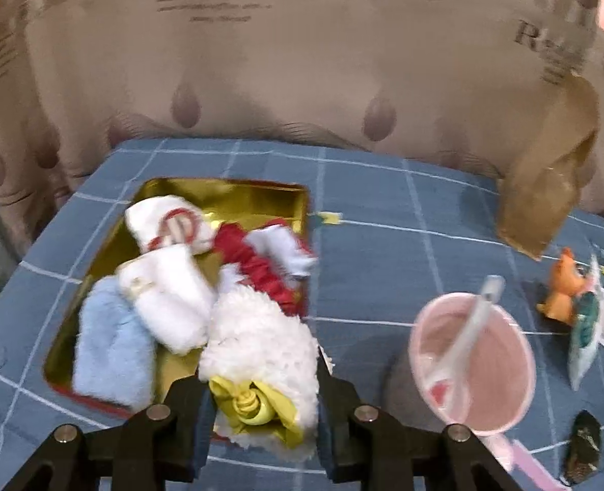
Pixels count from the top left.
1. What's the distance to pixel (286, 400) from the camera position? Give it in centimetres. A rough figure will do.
8
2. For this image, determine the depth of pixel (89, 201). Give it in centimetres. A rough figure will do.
33
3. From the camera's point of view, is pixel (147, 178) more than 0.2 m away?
Yes.
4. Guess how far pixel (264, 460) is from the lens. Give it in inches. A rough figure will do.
7
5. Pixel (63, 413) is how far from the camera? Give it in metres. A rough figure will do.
0.16
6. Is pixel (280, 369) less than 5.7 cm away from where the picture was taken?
No.
